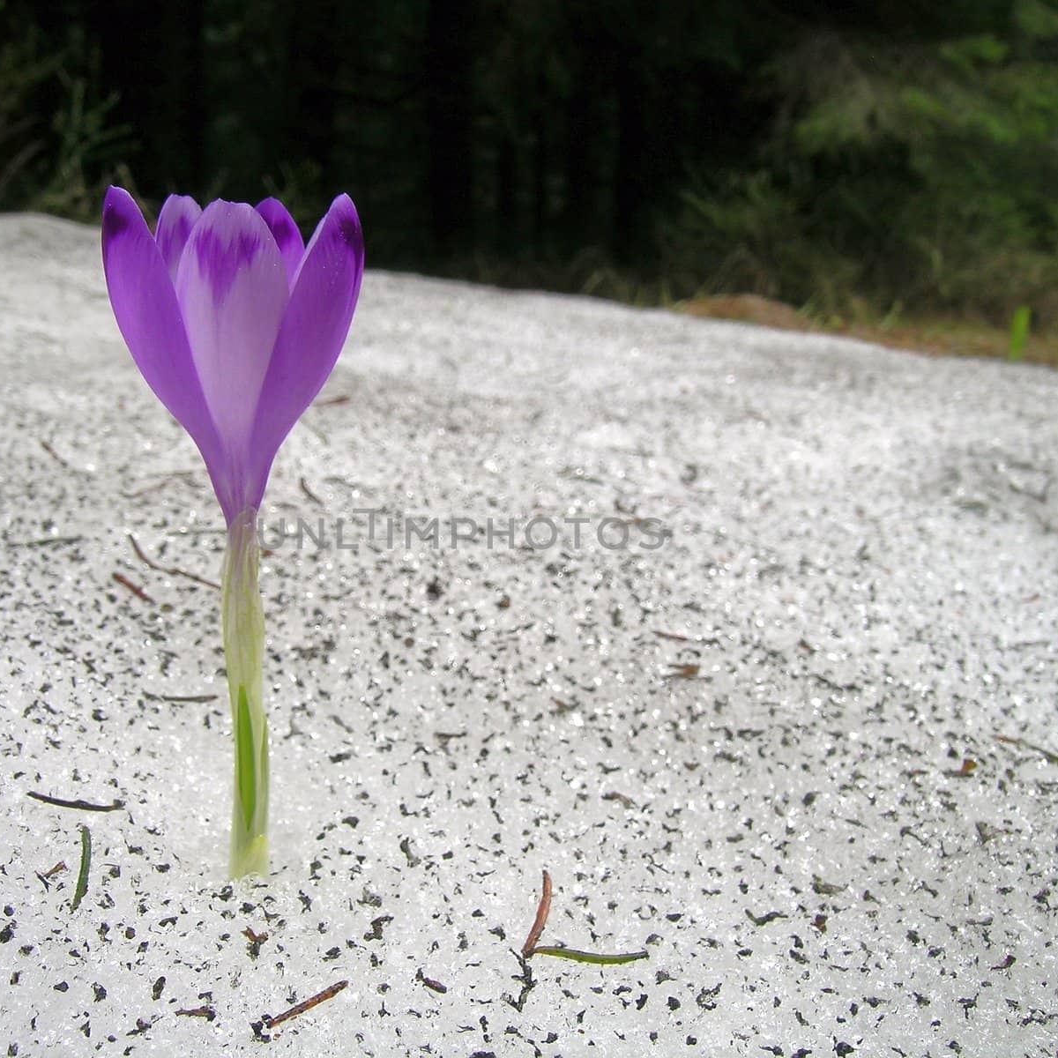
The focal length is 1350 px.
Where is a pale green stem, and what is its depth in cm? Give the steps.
Position in the image: (245, 695)
Endpoints: (239, 514), (250, 872)
Apparent size = sqrt((250 - 239)**2 + (872 - 514)**2) = 358 px
Actual size ~ 5.7 cm
Distance = focal length * actual size / apparent size = 1350 * 5.7 / 358 = 21.5 cm
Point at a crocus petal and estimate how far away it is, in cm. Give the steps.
Position in the image: (231, 321)
Endpoints: (228, 202), (231, 515)
Apparent size = sqrt((231 - 228)**2 + (515 - 202)**2) = 313 px
Actual size ~ 4.6 cm
Distance = focal length * actual size / apparent size = 1350 * 4.6 / 313 = 19.8 cm
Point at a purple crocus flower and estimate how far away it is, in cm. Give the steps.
Position in the image: (236, 391)
Endpoints: (225, 204), (259, 871)
Apparent size = sqrt((259 - 225)**2 + (871 - 204)**2) = 668 px
Actual size ~ 10.0 cm
Distance = focal length * actual size / apparent size = 1350 * 10.0 / 668 = 20.2 cm
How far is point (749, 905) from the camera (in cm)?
24.5
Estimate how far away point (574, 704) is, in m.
0.30
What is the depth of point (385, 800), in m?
0.26
